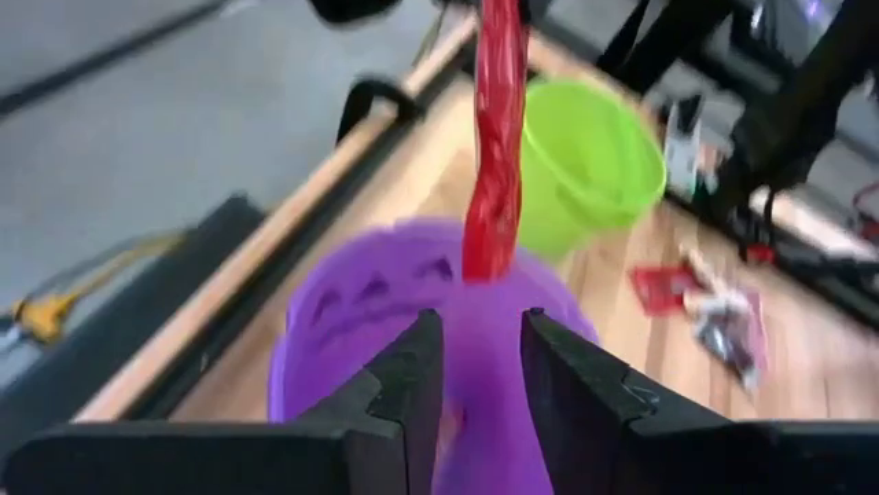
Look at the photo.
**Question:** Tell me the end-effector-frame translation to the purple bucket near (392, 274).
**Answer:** Move 43 millimetres left, 54 millimetres down and 163 millimetres forward.

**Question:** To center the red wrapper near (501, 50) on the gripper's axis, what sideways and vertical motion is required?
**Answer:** The in-plane displacement from the gripper axis to the red wrapper near (501, 50) amounts to 6 millimetres right and 66 millimetres up.

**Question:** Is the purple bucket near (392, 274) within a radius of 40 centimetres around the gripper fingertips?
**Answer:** Yes

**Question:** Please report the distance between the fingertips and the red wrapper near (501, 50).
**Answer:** Distance is 77 millimetres.

